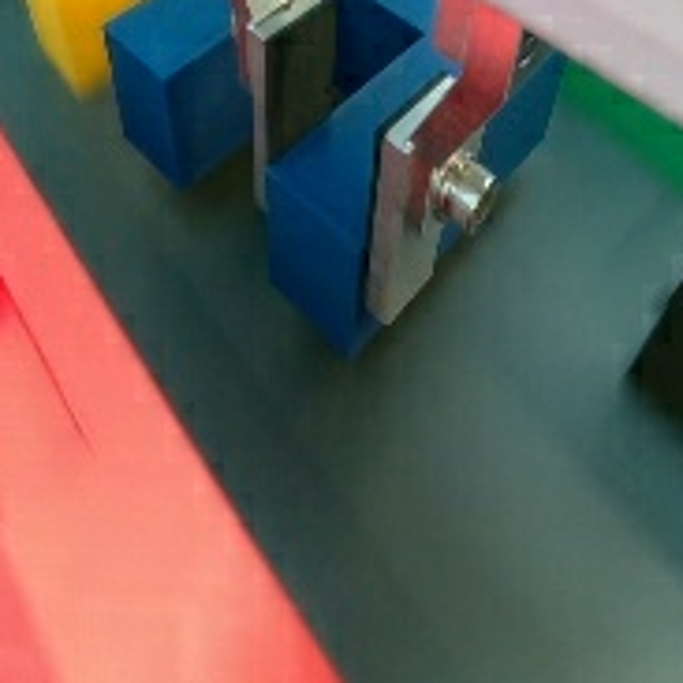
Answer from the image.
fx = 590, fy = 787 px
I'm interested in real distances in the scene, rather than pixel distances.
Query: What's the length of the vector from the spot at (516, 341) to the spot at (591, 408)?
Result: roughly 0.025 m
Query: Looking at this photo, is the spot at (591, 408) farther from the camera than the spot at (636, 606)? True or false?
Result: true
Query: How far does the spot at (516, 341) lie from the point of view of this shot?
Result: roughly 0.181 m
Query: Which object lies further away from the lens, the spot at (158, 539) or the spot at (595, 251)?
Result: the spot at (595, 251)
Query: Distance, the spot at (628, 311) to the spot at (95, 181)?
Result: roughly 0.181 m
Query: i need the depth for the spot at (628, 311)
Result: roughly 0.190 m
Query: How far do you reckon the spot at (158, 539) is from the spot at (636, 606)?
Result: roughly 0.118 m
